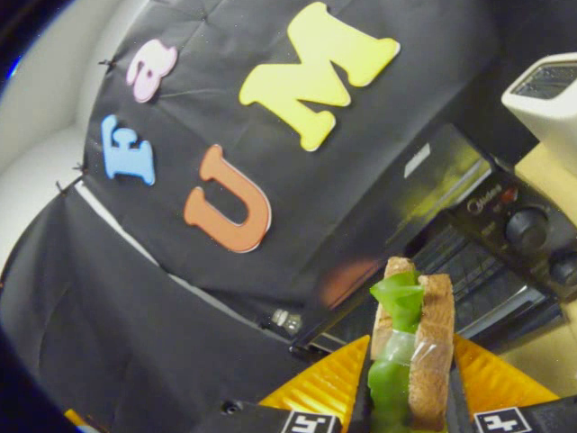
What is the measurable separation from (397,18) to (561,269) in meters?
0.616

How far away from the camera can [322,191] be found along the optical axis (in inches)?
28.37

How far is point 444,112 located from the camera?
500 mm

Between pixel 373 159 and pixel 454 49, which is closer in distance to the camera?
pixel 454 49

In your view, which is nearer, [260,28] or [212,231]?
[260,28]

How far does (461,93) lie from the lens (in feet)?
1.522

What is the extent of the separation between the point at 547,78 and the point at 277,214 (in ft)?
2.355

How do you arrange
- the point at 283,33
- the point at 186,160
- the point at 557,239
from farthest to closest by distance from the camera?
the point at 186,160
the point at 283,33
the point at 557,239

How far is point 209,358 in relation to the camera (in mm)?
793

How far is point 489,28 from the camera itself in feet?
1.191

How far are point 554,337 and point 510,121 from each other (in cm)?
49.9

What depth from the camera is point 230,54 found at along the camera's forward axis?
0.667m

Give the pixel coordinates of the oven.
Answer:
(447, 162)

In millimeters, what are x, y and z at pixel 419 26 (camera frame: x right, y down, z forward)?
(220, -461, 438)

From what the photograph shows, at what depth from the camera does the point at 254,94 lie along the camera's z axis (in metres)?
0.690

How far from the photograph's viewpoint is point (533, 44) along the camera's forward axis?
12.99 inches

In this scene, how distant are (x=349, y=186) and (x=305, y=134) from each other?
181 millimetres

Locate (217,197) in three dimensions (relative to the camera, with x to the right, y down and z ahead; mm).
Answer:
(-227, -65, 886)
